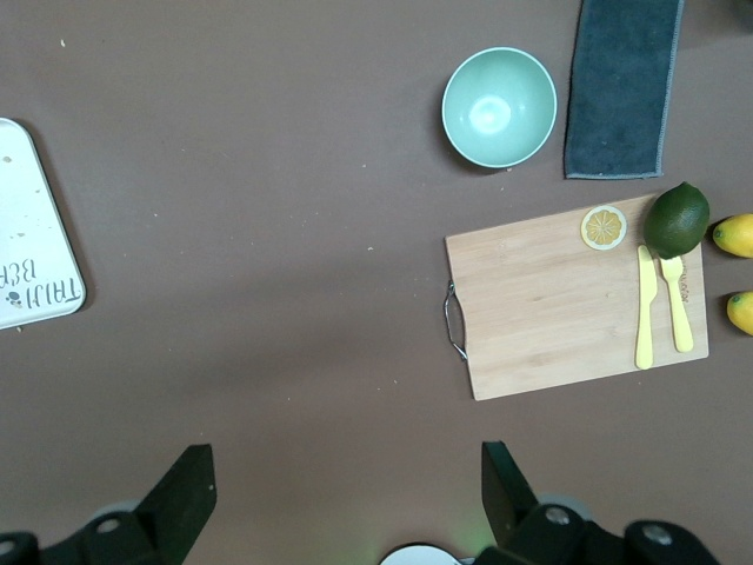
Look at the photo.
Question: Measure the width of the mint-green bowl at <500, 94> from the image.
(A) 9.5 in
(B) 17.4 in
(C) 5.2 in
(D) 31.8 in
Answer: C

